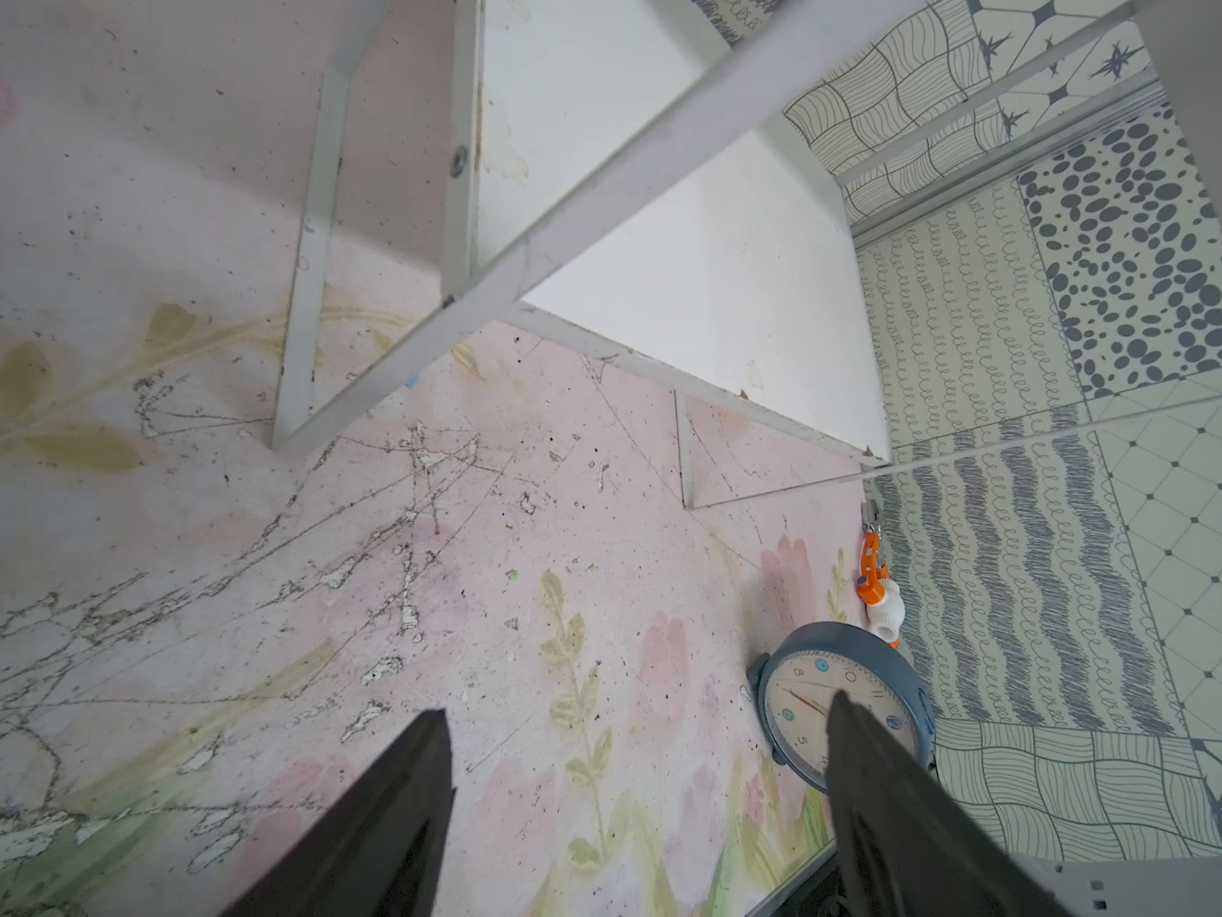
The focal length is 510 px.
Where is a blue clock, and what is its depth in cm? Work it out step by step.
Position in the image: (828, 657)
Opposite edges: (760, 723), (921, 682)
Size in pixels = sqrt((921 - 760)**2 + (723 - 682)**2) = 166 px
Physical size ~ 12.9 cm
Distance = focal length * physical size / size in pixels = 510 * 12.9 / 166 = 39.6 cm
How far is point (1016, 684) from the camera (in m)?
0.647
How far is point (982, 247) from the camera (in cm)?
74.5
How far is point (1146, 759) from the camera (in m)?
0.560
